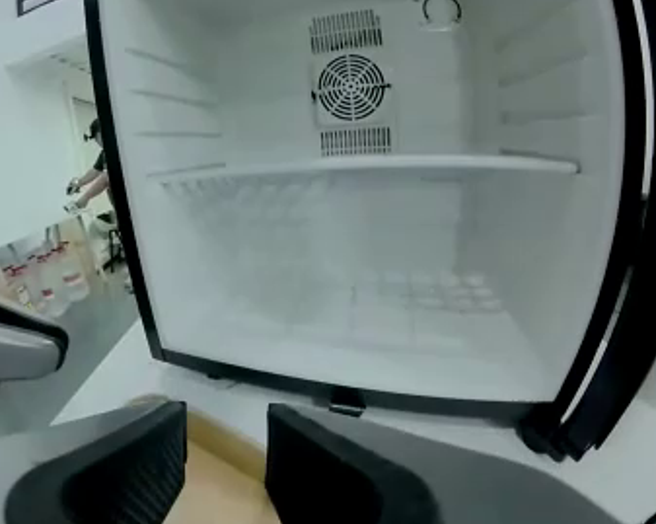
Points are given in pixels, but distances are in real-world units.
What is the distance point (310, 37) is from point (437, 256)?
32.6 centimetres

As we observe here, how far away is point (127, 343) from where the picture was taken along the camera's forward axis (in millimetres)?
342

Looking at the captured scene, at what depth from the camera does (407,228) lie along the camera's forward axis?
1.340 feet

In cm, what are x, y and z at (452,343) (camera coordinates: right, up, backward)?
(12.3, -7.7, -29.1)

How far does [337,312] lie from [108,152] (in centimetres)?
29.1

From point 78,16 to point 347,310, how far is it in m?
3.345

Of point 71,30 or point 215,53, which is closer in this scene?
point 215,53

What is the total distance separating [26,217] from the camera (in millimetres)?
1883

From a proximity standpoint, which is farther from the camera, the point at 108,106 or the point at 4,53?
the point at 4,53

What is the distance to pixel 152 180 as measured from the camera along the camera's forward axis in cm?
23.9

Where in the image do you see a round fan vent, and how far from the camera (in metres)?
(353, 86), 0.341 metres

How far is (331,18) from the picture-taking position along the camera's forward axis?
32.2 cm

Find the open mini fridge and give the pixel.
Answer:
(374,123)

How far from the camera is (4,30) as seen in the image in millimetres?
1245

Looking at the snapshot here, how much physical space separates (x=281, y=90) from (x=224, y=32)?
0.122 metres

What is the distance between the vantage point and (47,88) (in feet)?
6.834

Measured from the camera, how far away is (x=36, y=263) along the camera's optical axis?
60.59 inches

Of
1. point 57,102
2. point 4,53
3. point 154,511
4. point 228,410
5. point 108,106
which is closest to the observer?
point 154,511

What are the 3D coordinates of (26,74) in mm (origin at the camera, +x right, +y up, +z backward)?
(-2981, 2108, -1690)
